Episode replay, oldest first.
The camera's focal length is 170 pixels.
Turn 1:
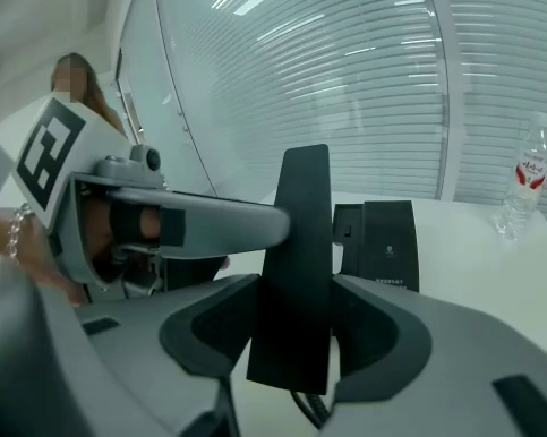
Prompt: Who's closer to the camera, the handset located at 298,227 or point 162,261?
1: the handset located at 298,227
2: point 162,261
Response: 1

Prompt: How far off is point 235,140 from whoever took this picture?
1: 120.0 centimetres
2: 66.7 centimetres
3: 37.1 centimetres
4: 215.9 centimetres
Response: 2

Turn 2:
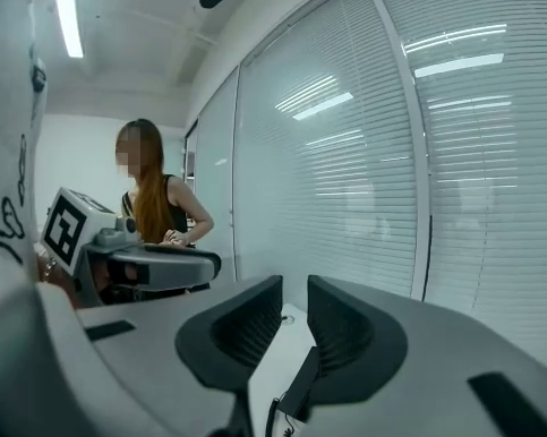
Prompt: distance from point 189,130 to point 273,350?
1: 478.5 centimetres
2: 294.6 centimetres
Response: 2

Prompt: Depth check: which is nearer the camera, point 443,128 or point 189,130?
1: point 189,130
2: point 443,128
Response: 2

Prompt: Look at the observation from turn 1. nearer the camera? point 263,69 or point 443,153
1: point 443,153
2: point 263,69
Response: 1

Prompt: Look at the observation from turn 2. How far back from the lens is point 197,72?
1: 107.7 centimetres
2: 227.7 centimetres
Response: 2

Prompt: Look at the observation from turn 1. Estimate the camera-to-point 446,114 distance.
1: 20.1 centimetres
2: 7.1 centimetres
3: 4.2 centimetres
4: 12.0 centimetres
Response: 1

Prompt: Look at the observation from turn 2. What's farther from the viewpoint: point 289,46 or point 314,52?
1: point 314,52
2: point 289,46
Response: 2

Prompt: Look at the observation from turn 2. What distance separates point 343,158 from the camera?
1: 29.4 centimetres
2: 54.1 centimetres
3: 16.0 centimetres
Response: 2

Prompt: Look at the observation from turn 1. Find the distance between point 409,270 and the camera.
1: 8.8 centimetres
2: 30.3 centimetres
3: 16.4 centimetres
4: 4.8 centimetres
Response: 3

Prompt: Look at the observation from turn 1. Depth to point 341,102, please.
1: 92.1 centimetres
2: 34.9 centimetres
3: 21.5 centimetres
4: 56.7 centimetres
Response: 2

